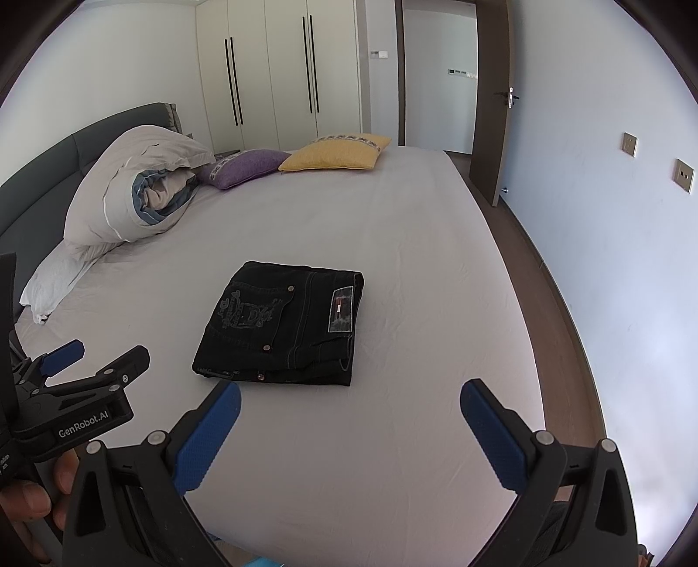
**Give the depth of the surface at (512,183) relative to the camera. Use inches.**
66.8 in

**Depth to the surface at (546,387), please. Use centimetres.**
89.4 cm

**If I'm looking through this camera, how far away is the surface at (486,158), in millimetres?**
1902 mm

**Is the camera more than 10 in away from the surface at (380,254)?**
yes

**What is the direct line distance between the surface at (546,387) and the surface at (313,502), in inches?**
44.5 in

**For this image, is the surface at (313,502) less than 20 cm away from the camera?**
no

